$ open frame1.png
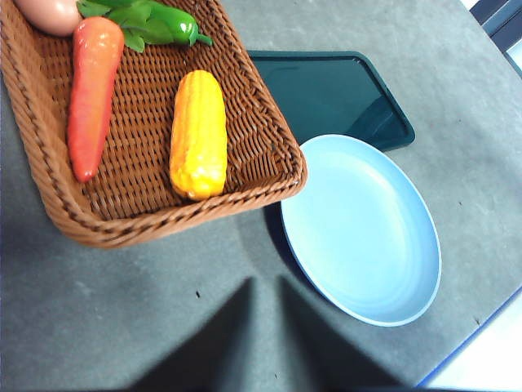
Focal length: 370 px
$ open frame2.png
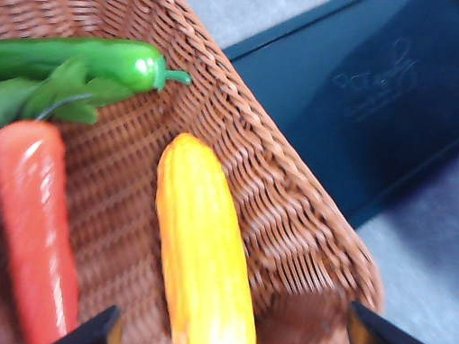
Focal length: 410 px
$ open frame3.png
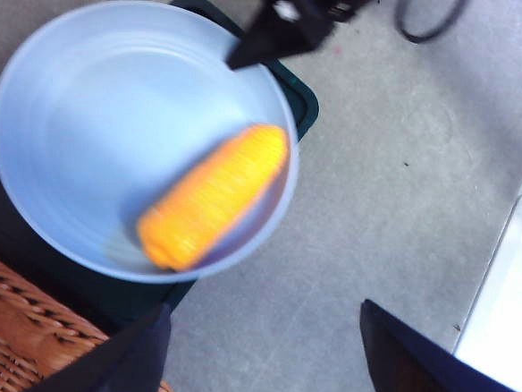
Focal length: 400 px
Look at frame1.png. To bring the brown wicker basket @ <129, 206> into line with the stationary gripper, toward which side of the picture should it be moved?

right

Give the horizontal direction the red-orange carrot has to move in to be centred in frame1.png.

right

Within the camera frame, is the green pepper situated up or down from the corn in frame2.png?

up

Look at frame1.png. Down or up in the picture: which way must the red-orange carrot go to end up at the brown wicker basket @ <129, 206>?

down

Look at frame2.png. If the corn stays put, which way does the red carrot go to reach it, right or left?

right

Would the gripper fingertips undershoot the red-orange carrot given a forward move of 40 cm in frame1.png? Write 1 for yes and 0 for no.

0

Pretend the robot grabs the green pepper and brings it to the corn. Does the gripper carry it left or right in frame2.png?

right

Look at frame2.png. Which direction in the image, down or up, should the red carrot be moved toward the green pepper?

up

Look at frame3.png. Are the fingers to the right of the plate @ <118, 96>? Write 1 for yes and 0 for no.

1

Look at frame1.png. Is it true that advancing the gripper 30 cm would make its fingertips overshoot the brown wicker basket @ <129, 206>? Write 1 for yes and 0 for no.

1

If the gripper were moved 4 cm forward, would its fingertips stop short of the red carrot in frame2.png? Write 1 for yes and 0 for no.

1

